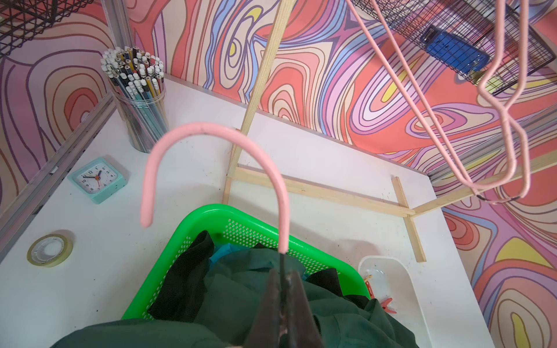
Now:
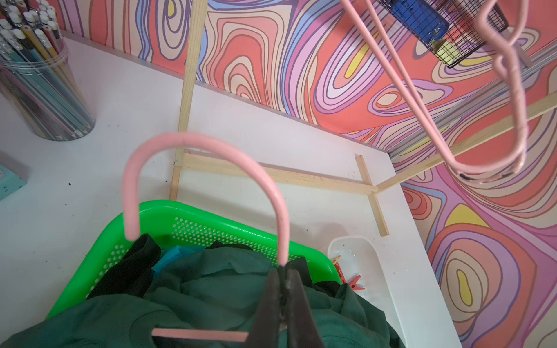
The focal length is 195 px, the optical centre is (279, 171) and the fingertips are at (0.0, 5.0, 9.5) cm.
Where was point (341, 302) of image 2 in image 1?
[369, 315]
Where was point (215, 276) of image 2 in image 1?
[259, 271]
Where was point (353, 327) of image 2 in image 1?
[381, 336]
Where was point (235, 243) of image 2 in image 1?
[274, 247]
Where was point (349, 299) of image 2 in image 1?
[377, 313]
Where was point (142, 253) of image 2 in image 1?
[203, 245]
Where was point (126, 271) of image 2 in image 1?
[191, 258]
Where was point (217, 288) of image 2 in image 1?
[260, 281]
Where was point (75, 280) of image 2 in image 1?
[160, 260]
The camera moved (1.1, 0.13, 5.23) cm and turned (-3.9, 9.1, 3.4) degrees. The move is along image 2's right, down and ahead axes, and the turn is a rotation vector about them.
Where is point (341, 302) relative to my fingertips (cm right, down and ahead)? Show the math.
Same point in image 1: (369, 315)
Lens distortion: small, but non-square pixels can throw off triangulation
Depth ~ 28.9 cm
Right of the camera ~ 9.2 cm
Down from the camera ~ 18.3 cm
From the fingertips = (right, down, depth) - fingertips = (9.2, 18.3, 28.9) - (0.0, 5.0, 9.5) = (9.2, 13.3, 19.4) cm
Between the fingers? no
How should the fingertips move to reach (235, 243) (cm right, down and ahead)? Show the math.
Same point in image 1: (274, 247)
Lens distortion: small
Corrected for the turn = (274, 247) rotated by (3.9, -9.1, -3.4) degrees = (247, 234)
Disparity in x = 247 - 235 = 12 px
Pixels from centre = 247 - 279 = -32 px
Depth = (focal length * move right - pixels from centre * move ahead) / disparity = (195 * 1.1 - (-32) * 5.23) / 12 = (214.5 - (-167.36)) / 12 = 381.86 / 12 = 31.8 cm
Right of the camera ~ -7.2 cm
Down from the camera ~ 11.1 cm
From the fingertips = (right, down, depth) - fingertips = (-7.2, 11.1, 31.8) - (0.0, 5.0, 9.5) = (-7.2, 6.1, 22.3) cm
Between the fingers? no
